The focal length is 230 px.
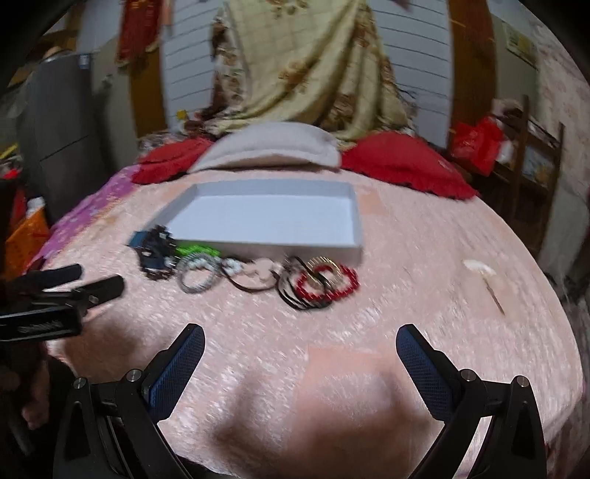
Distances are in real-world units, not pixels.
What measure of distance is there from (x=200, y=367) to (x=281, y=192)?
353mm

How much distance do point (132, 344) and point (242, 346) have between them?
0.416ft

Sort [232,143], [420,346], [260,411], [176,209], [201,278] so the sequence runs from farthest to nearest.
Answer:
[232,143] → [176,209] → [201,278] → [260,411] → [420,346]

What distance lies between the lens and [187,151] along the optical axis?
0.598 meters

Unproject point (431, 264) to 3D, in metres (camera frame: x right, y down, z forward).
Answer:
(0.181, 0.004, 0.268)

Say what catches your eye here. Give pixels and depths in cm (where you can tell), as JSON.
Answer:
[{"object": "red bead bracelet", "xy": [328, 281]}, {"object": "white box", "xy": [266, 217], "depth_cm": 37.0}]

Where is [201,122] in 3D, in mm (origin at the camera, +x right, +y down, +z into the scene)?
(-520, -756, 988)

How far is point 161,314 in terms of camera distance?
0.219 metres

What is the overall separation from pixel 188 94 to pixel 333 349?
1569mm

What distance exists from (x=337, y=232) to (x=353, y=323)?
16.0cm

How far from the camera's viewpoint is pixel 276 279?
25.8 centimetres

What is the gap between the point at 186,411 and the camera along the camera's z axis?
140 millimetres

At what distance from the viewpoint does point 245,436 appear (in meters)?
0.129

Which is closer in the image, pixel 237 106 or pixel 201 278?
pixel 201 278

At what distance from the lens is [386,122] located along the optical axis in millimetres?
910

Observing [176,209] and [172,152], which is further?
[172,152]

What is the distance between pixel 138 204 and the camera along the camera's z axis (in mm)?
477

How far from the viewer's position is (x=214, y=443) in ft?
0.401
